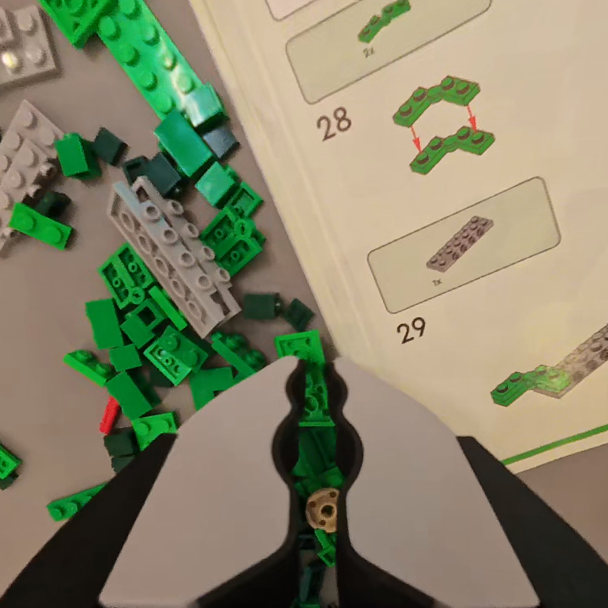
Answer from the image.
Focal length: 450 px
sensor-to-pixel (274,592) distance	63 millimeters
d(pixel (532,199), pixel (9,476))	208 millimeters
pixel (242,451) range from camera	87 millimeters
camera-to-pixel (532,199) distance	137 millimeters
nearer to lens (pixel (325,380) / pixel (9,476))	pixel (325,380)
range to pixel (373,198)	144 millimeters
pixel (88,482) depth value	166 millimeters
